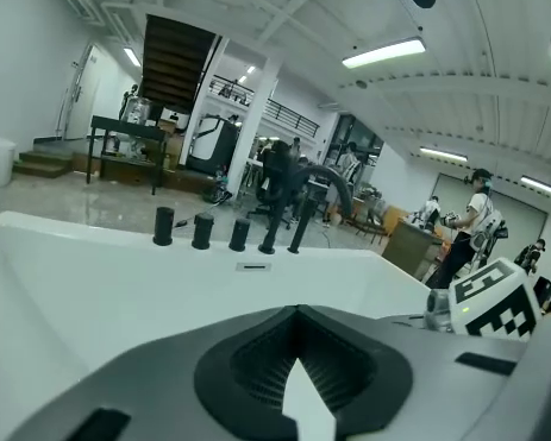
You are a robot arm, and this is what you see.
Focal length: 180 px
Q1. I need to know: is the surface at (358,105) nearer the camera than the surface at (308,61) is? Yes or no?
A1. No

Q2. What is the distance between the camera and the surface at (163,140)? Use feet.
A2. 6.4

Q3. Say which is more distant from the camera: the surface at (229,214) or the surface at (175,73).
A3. surface at (175,73)

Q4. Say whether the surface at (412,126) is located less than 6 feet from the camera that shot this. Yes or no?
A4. No

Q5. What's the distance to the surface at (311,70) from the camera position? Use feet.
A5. 9.0

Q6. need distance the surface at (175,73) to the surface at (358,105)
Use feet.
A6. 12.9

